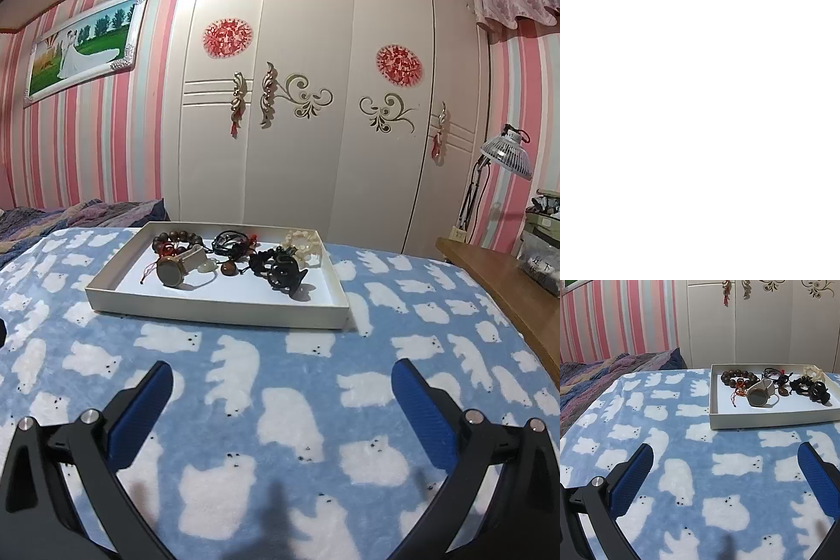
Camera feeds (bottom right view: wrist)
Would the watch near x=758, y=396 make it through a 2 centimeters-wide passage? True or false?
false
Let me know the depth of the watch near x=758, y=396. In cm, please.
I'd estimate 36.5 centimeters.
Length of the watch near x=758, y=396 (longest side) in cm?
That's around 6.7 centimeters.
